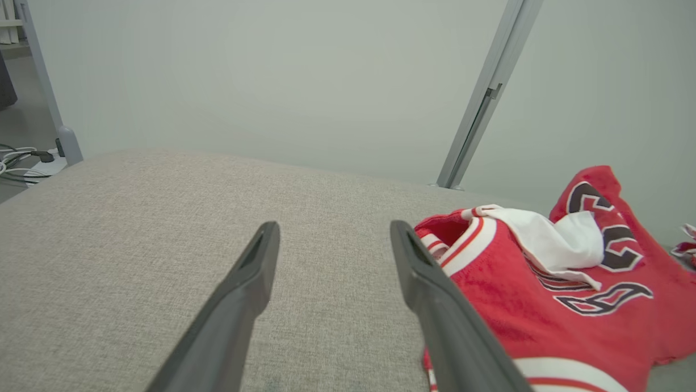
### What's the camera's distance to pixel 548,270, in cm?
22.8 cm, roughly.

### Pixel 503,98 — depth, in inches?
Maybe 25.8 in.

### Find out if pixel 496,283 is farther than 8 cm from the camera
yes

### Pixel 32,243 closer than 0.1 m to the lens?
no

